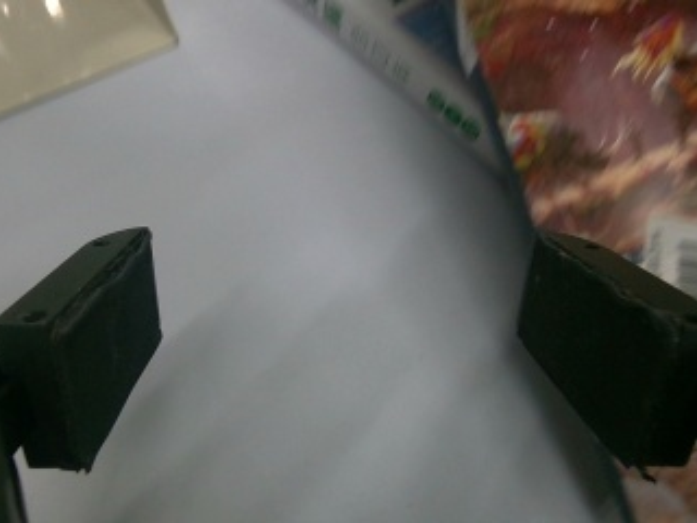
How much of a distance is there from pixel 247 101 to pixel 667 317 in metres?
0.131

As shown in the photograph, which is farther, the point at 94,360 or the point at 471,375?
the point at 471,375

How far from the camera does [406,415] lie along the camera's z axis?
0.121m

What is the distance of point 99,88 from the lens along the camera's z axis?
0.483ft

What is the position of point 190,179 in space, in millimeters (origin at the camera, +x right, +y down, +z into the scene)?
(-48, -25, 139)

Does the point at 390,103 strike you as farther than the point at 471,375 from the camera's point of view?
Yes

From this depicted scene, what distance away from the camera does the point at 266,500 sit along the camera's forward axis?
0.108 meters

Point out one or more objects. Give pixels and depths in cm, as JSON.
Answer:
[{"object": "magazine", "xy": [634, 131], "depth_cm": 11.5}]

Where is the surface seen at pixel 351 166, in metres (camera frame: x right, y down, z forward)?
(0.001, -0.030, 0.149)

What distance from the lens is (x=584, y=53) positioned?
11.8 cm

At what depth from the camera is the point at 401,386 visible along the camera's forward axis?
124 mm

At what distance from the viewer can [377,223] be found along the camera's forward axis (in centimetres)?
14.2

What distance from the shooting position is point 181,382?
0.115 meters

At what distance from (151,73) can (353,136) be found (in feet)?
0.234

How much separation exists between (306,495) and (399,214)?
81 mm

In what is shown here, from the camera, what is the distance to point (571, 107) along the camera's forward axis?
0.116 meters

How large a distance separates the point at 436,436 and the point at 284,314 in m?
0.050

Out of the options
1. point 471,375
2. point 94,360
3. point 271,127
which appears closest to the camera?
point 94,360
